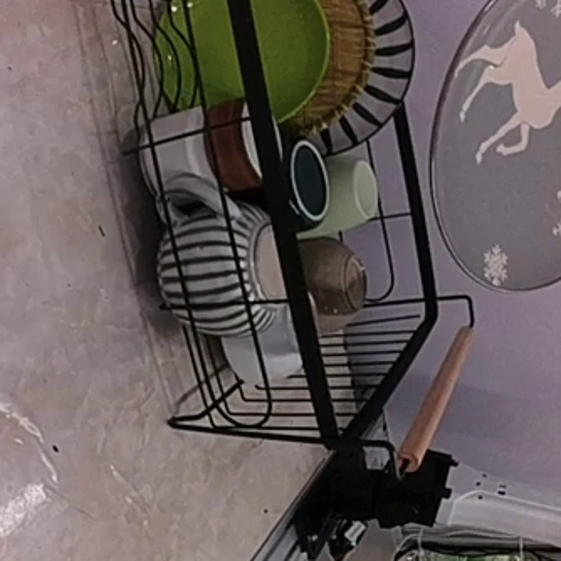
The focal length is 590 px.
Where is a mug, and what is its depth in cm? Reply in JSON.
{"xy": [217, 264], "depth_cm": 40.0}
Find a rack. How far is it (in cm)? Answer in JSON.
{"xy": [328, 407], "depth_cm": 38.3}
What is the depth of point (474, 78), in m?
0.289
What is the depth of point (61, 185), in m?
0.375
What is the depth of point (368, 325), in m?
0.819
